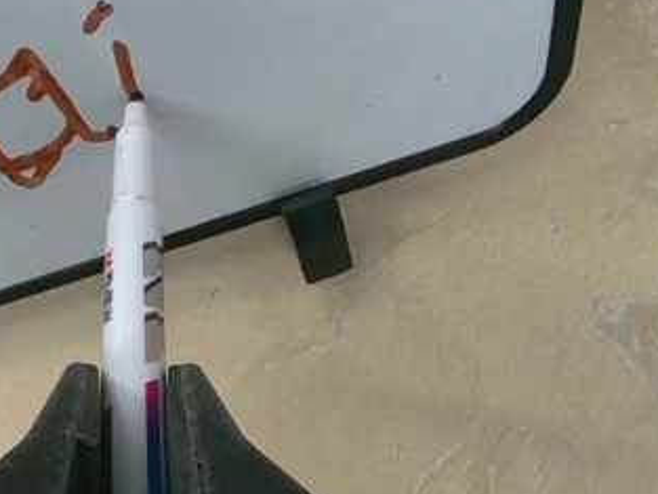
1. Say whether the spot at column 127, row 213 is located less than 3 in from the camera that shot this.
no
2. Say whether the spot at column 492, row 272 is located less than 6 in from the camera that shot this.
no
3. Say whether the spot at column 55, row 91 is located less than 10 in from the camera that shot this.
yes
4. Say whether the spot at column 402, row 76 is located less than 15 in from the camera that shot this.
yes
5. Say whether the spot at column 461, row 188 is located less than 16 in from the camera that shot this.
yes
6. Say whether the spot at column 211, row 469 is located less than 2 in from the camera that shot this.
no
